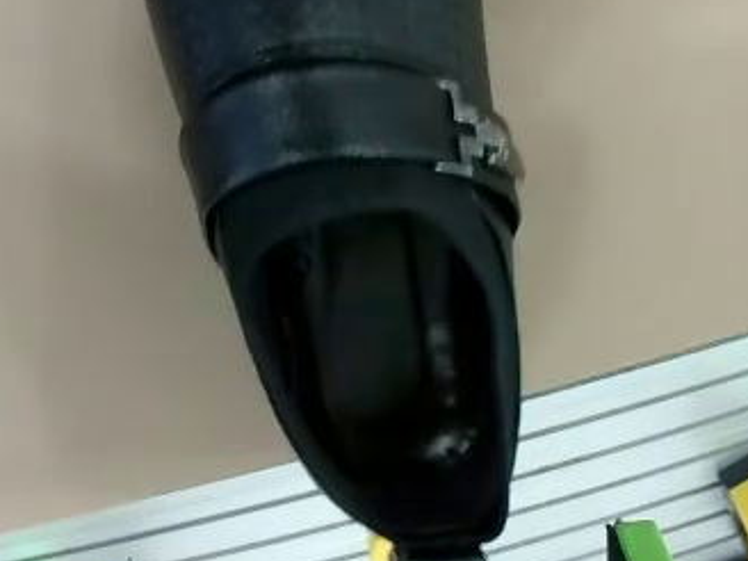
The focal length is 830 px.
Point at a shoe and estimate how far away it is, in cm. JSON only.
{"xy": [343, 158], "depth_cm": 16.4}
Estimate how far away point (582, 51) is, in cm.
25.0
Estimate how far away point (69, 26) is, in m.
0.226
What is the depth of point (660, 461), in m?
0.526
